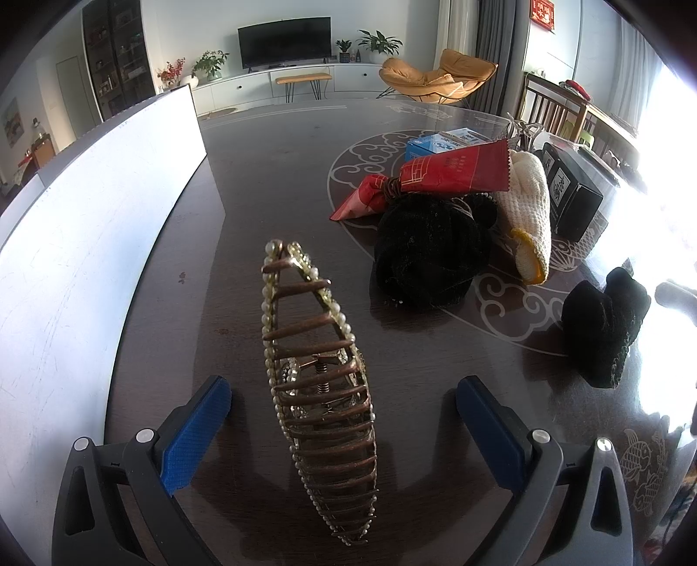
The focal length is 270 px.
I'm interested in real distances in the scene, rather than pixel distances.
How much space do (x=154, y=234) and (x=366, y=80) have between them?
2.67m

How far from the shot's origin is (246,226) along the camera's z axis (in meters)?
0.18

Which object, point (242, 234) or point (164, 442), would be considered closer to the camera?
point (164, 442)

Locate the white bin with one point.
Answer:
[87,243]

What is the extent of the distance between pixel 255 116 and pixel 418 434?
1.631 ft

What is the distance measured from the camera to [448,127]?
0.32m

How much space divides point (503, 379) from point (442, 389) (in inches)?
1.40

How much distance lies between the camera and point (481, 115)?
15.86 inches

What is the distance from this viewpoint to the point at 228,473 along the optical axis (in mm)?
93

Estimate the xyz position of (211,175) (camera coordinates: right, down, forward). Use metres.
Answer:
(-0.139, -0.132, 0.239)

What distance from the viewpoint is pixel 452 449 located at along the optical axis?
9.8cm

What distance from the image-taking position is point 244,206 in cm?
19.8

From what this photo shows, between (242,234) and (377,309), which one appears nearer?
(377,309)

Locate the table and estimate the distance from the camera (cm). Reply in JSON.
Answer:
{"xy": [270, 173], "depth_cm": 22.8}

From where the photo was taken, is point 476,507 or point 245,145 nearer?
point 476,507

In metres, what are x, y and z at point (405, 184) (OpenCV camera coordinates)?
(0.036, -0.065, 0.138)

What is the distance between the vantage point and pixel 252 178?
0.23 metres

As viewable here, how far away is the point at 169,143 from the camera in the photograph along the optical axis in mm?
175
